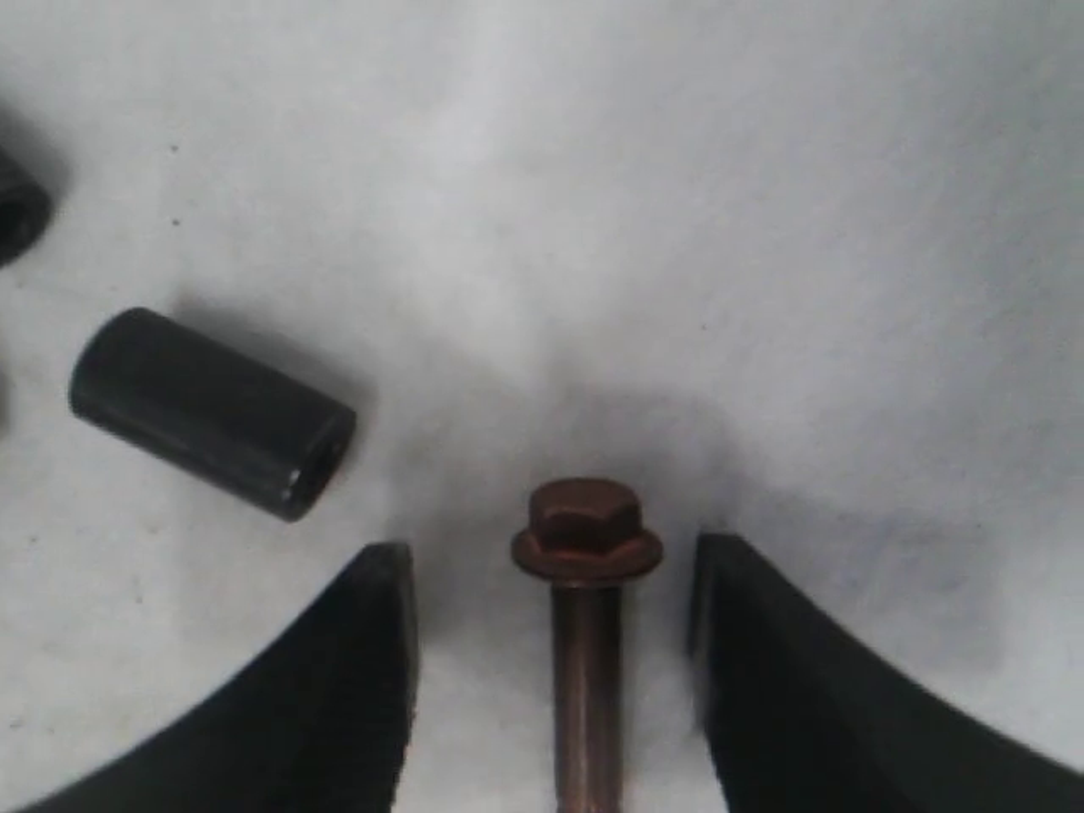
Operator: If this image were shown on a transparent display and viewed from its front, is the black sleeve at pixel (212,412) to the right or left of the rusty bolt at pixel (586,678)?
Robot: left
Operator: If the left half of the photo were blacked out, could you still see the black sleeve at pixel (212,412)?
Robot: no
